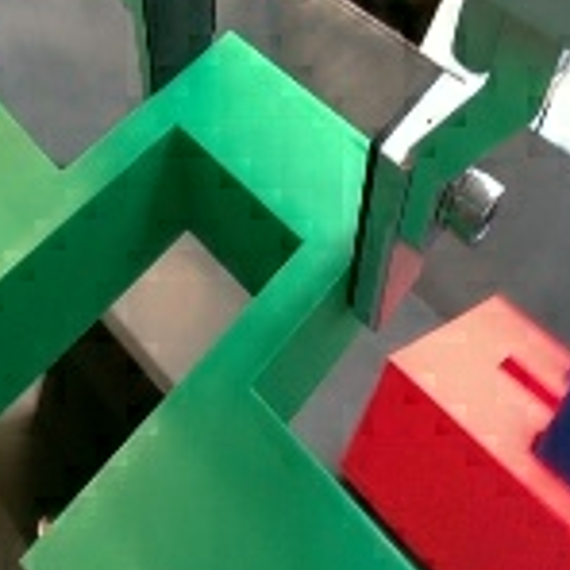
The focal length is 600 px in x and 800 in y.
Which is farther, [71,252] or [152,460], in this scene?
[71,252]

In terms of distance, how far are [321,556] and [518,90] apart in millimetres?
65

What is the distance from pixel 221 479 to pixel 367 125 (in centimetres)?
51.7

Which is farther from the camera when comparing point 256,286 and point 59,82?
point 59,82

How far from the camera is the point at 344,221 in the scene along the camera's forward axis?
137 mm

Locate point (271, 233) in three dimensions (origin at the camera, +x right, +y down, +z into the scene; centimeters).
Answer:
(-0.3, -0.9, 14.2)

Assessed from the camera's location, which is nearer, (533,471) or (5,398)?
(5,398)

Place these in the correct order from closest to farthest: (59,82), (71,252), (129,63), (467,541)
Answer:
(71,252), (467,541), (59,82), (129,63)

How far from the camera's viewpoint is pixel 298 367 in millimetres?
133

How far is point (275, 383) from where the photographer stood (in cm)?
12.5

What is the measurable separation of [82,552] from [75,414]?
10.3 cm

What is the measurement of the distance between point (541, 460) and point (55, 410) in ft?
0.678

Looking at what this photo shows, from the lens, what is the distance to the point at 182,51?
0.528 ft

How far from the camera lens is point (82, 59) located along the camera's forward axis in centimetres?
39.7

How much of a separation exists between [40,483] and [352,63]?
1.604 feet

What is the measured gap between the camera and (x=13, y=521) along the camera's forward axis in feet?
0.559

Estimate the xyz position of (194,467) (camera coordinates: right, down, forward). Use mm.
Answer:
(-16, 25, 107)

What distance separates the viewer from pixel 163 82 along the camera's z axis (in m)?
0.161

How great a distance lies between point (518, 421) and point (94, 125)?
0.290 m

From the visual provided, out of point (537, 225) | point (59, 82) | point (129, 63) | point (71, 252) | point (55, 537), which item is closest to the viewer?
point (55, 537)

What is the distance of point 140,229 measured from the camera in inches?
6.10

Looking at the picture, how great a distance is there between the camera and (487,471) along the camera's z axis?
0.254 m

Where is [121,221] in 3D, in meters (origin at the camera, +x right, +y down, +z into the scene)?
(-0.041, -0.012, 0.147)
